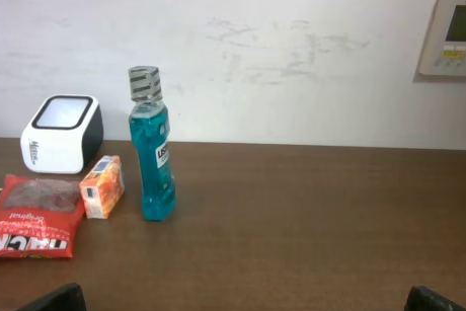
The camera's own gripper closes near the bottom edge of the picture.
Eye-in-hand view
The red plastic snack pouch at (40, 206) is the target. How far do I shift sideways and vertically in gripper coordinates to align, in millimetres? Aligning the claw with the red plastic snack pouch at (40, 206) in the gripper's frame takes 231 mm left and 107 mm down.
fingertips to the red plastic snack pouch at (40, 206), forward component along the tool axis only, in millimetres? 249 mm in the pointing direction.
